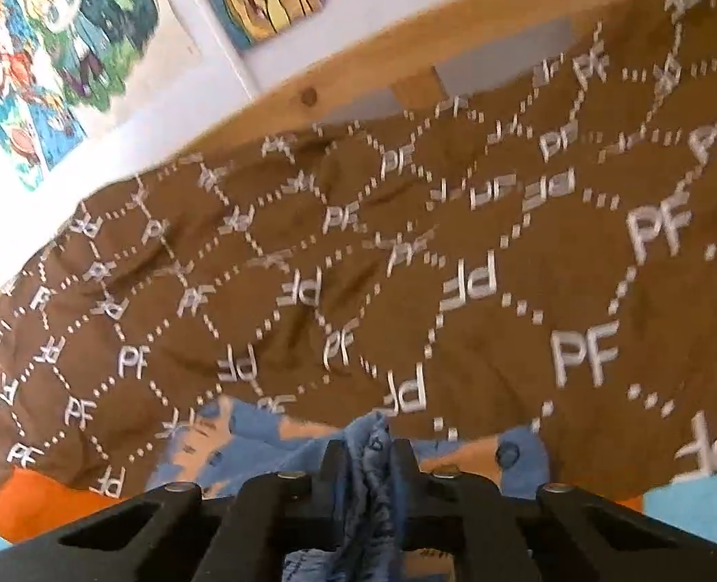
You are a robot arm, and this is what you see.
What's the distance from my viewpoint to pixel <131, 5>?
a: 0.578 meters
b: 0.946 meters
a
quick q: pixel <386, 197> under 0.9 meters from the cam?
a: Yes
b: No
a
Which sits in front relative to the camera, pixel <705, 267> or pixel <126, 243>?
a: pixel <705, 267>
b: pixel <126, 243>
a
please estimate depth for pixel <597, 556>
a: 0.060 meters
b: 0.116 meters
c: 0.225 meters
a
